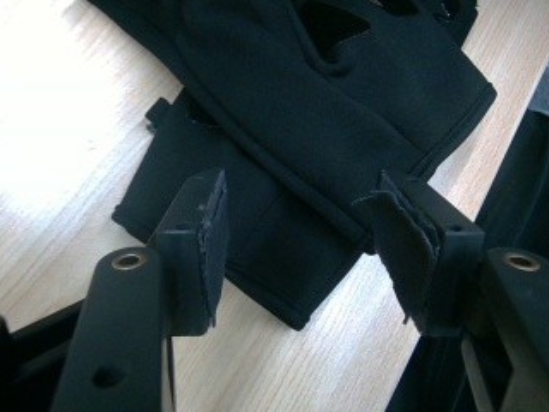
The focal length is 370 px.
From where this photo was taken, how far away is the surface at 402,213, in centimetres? The camera is 9.1 centimetres from the surface at 402,213.
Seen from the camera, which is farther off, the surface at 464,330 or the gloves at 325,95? The gloves at 325,95 is the farther one.
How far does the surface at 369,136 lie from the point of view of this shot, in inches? Maybe 5.9 inches.
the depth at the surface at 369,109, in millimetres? Roughly 153 millimetres.
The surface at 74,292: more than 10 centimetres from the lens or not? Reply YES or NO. YES
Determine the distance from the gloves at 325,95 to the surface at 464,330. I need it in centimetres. They're about 10.1 centimetres apart.
